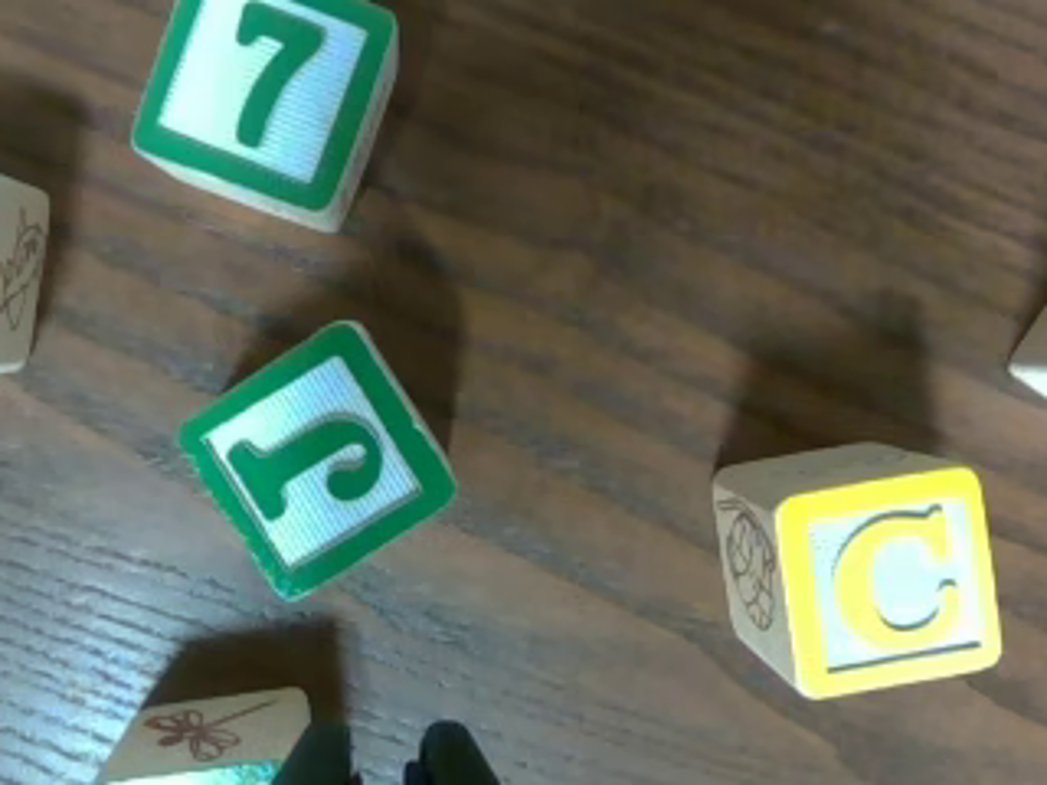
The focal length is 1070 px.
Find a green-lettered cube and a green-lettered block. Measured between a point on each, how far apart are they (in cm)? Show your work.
Green-lettered cube: at (279, 50), depth: about 14.6 cm
Green-lettered block: at (315, 453), depth: about 15.0 cm
Offset in the image plane: about 5.6 cm
Depth offset = 15.0 - 14.6 = 0.4 cm
Total distance = sqrt(offset in the image plane^2 + depth offset^2) = sqrt(5.6^2 + 0.4^2) = 5.6 cm
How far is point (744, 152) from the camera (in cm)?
17.6
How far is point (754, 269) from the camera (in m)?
0.177
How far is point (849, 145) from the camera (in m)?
0.175
